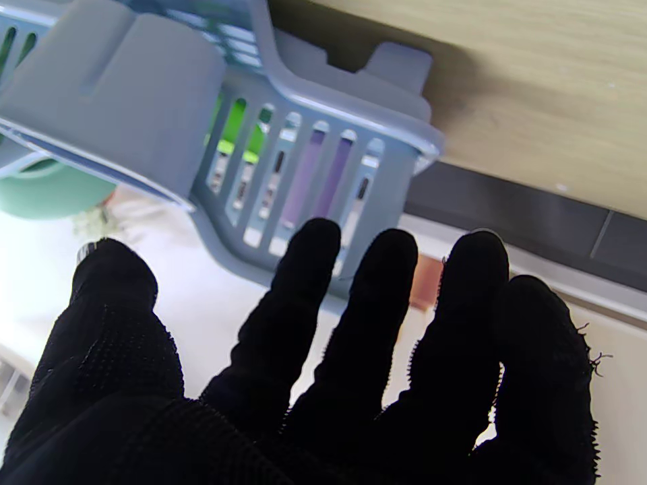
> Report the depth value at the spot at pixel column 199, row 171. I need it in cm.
26.3 cm
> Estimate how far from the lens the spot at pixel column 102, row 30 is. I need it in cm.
21.7 cm
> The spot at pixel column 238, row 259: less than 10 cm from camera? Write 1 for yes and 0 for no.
0
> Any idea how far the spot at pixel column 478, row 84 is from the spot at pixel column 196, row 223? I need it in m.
0.237 m
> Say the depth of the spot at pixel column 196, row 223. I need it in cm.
25.8 cm
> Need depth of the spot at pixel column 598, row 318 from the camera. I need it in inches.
21.3 in
